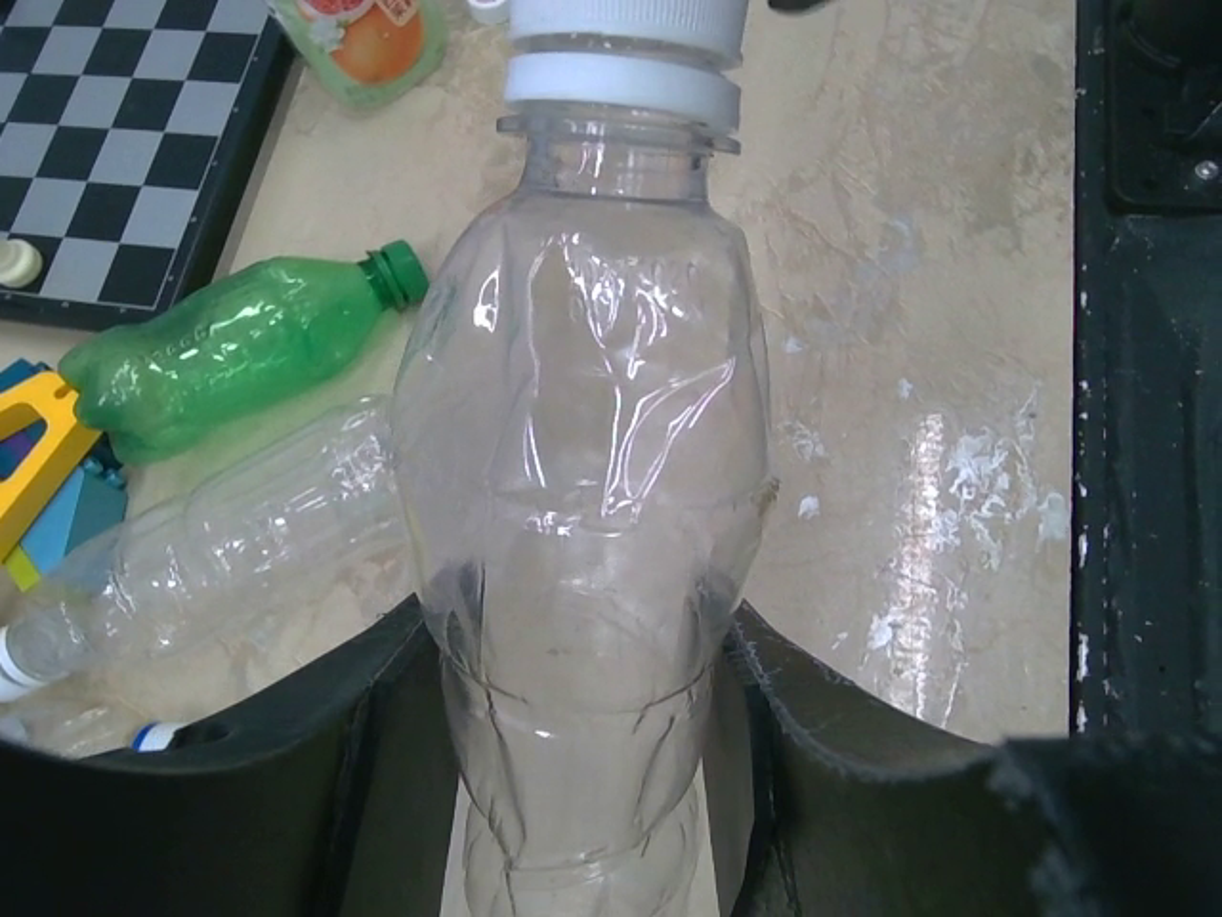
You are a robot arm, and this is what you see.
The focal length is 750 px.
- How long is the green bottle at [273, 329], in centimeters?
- I'd say 16.0 cm.
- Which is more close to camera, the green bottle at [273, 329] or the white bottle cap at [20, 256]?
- Looks like the green bottle.
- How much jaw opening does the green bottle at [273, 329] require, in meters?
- Somewhere near 0.058 m.
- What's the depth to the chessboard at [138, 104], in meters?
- Estimated at 0.419 m.
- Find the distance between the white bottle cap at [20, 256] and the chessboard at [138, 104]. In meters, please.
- Just about 0.109 m.
